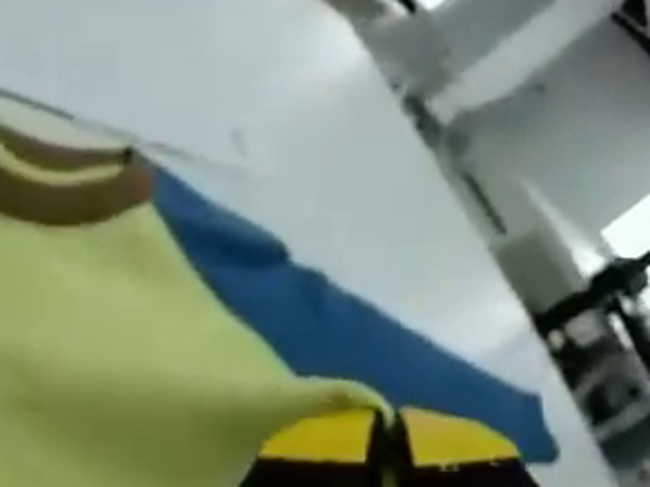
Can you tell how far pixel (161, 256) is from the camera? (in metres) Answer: 0.202 m
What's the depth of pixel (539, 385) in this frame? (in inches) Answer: 19.9 in
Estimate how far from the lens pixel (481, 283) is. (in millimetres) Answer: 564 mm
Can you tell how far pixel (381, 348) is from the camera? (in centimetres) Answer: 31.1 cm
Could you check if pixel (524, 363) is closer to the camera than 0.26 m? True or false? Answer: False
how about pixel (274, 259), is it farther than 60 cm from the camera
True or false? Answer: False
